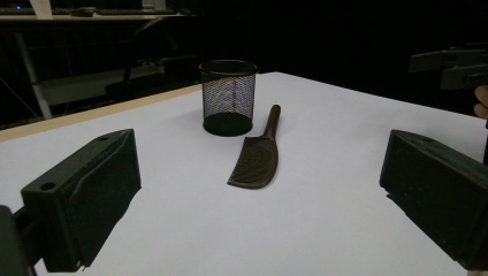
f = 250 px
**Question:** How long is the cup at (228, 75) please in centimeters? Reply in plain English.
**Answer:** Maybe 12.7 cm.

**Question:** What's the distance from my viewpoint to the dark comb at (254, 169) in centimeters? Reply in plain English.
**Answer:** Roughly 30.7 cm.

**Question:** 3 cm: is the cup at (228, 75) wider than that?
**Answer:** yes

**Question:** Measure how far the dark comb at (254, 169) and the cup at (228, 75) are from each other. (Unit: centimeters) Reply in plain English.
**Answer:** That's roughly 13.2 cm.

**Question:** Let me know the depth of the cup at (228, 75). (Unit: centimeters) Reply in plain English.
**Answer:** Looks like 33.9 cm.

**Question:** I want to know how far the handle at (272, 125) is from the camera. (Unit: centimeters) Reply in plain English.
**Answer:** I'd say 39.4 cm.

